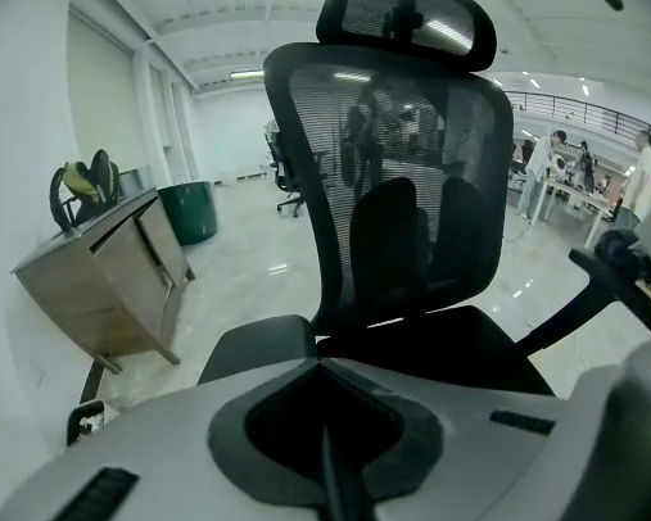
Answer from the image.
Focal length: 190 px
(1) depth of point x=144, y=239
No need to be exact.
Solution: Roughly 78 centimetres.
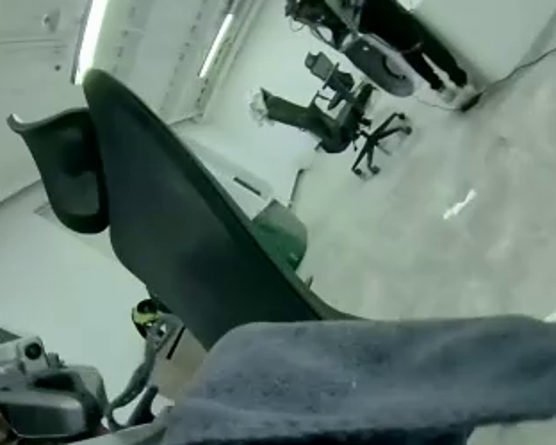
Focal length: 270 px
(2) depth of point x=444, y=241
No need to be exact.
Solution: Roughly 113 centimetres.
